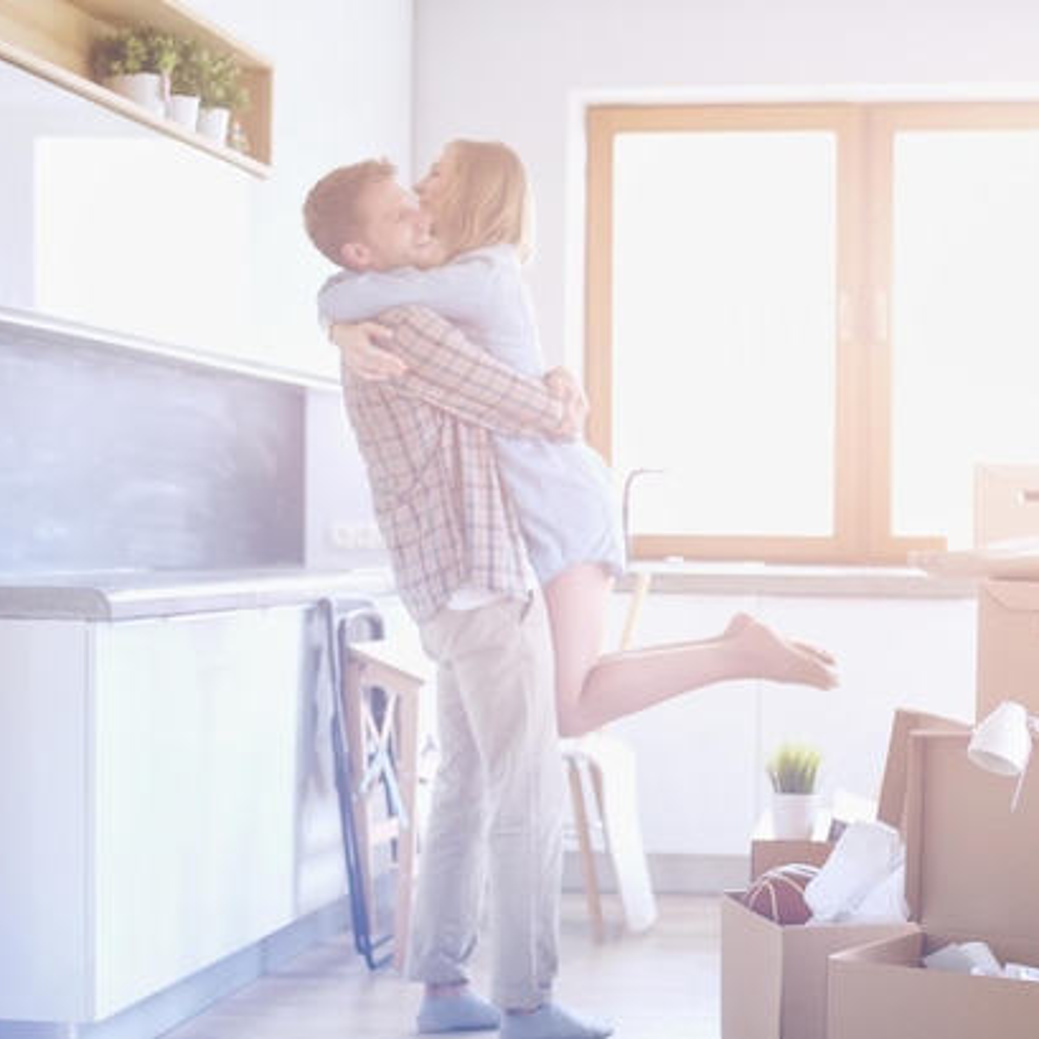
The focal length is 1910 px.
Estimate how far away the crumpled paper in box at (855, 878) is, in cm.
246.3
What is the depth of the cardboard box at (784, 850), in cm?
279.7
